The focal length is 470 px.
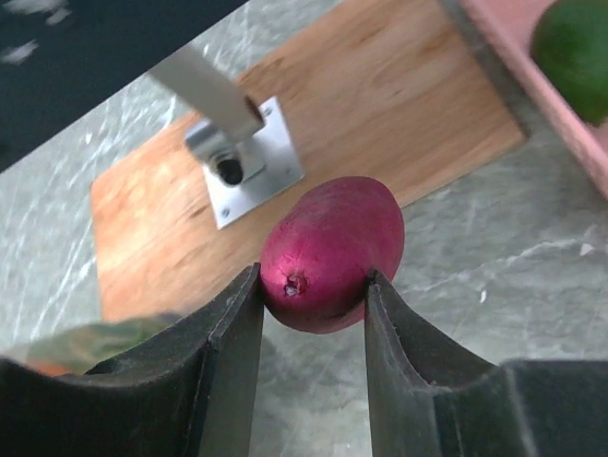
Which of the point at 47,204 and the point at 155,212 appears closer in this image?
the point at 155,212

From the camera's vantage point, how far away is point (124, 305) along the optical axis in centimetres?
49.7

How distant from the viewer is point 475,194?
0.351m

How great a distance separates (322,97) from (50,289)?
40.8 centimetres

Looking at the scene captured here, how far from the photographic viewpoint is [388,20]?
16.49 inches

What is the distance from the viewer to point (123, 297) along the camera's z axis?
501 millimetres

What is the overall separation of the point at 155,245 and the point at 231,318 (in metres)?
0.420

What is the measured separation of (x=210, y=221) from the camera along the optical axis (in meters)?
0.466

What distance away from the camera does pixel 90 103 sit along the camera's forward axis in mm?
146

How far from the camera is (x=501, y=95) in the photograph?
354mm

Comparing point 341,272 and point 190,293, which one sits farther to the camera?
point 190,293

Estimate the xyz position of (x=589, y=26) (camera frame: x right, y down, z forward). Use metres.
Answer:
(0.178, -0.125, 0.279)

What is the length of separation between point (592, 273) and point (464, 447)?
0.303 meters

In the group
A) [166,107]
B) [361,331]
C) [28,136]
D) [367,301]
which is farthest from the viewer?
[166,107]

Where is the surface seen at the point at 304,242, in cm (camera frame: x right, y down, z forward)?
(0.0, 0.4, 12.9)

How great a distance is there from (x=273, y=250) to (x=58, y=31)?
78 mm

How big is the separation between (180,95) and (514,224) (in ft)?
0.839

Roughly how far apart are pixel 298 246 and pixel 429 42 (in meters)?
0.326

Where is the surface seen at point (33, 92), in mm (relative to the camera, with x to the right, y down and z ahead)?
(-75, -38, 135)

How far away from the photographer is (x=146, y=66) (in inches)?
5.48

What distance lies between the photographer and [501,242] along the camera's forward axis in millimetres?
331

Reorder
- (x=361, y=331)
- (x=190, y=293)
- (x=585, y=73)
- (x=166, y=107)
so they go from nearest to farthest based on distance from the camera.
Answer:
(x=585, y=73), (x=361, y=331), (x=190, y=293), (x=166, y=107)

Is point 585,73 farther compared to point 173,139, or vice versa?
point 173,139
